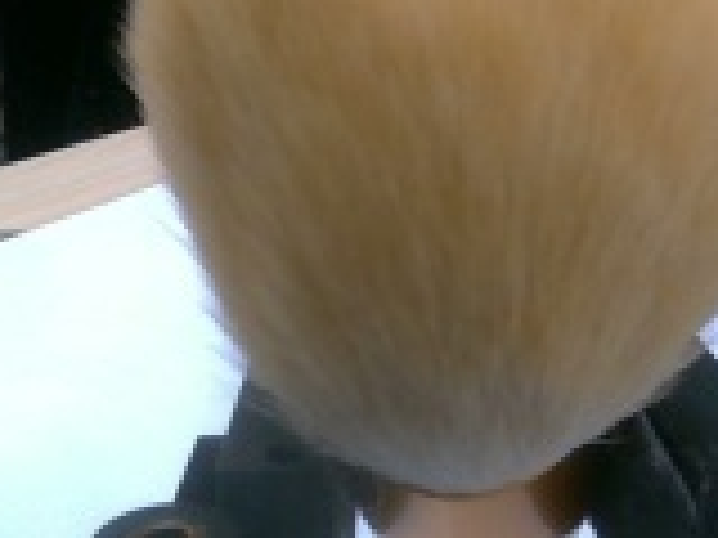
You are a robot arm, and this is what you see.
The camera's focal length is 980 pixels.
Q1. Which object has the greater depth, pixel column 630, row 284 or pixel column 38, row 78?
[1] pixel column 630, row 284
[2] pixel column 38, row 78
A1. 2

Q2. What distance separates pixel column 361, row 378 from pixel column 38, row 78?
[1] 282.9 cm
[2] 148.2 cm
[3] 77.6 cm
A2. 2

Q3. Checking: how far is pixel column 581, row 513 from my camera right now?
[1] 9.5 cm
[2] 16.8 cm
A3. 1

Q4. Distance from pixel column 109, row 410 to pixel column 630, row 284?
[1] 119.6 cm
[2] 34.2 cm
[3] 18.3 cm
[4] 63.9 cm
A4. 2

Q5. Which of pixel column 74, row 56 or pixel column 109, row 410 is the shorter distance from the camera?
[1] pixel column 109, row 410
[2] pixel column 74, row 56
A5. 1

